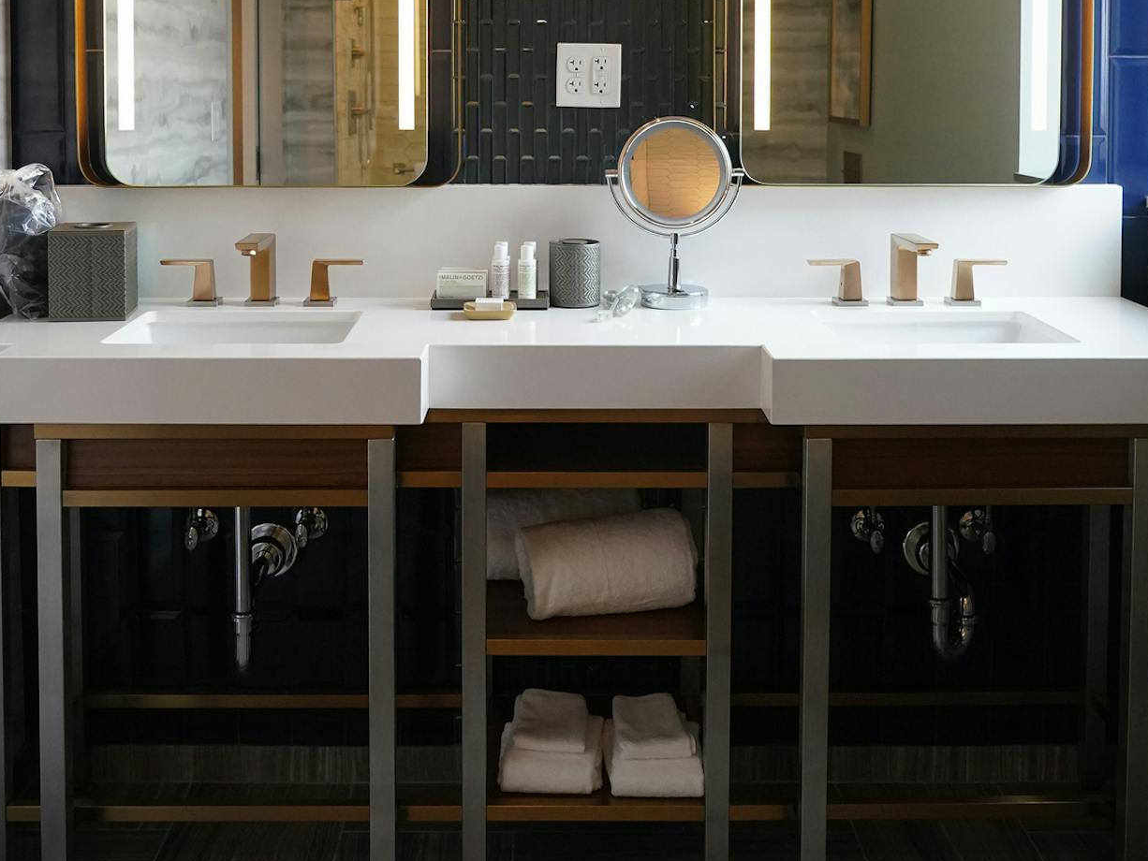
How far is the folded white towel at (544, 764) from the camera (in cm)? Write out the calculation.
Edges: (499, 757), (602, 757)
Real span ≈ 15.9 cm
Span in pixels = 602 - 499 = 103 px
Focal length ≈ 1600 px
Depth = focal length * real span / span in pixels = 1600 * 15.9 / 103 = 247.0 cm
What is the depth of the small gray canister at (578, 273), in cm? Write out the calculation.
Edges: (575, 238), (575, 309)
Real span ≈ 12.0 cm
Span in pixels = 309 - 238 = 71 px
Depth = focal length * real span / span in pixels = 1600 * 12.0 / 71 = 270.4 cm
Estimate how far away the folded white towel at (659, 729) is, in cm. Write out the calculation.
Edges: (613, 730), (698, 731)
Real span ≈ 13.4 cm
Span in pixels = sqrt((698 - 613)^2 + (731 - 730)^2) = 85 px
Depth = focal length * real span / span in pixels = 1600 * 13.4 / 85 = 252.2 cm
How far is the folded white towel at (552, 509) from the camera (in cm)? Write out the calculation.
Edges: (486, 506), (640, 506)
Real span ≈ 25.4 cm
Span in pixels = 640 - 486 = 154 px
Depth = focal length * real span / span in pixels = 1600 * 25.4 / 154 = 263.9 cm
